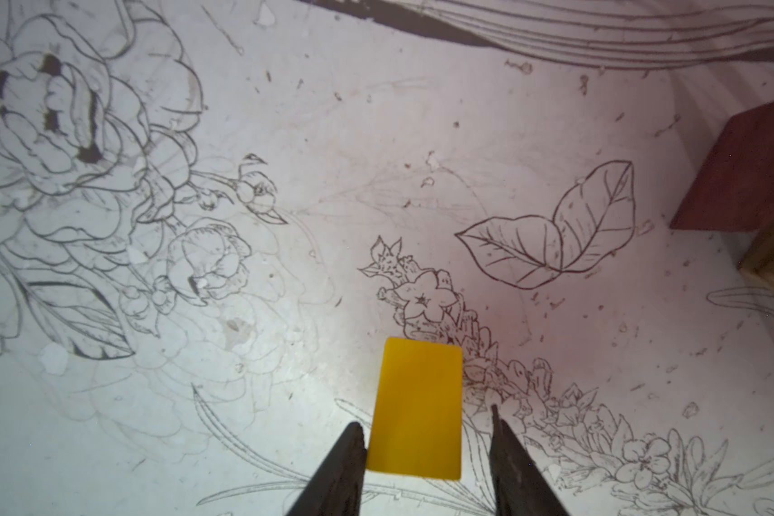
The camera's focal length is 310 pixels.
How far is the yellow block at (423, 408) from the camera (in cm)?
9.6
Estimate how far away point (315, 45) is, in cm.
10.4
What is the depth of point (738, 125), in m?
0.102
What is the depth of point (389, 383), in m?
0.099
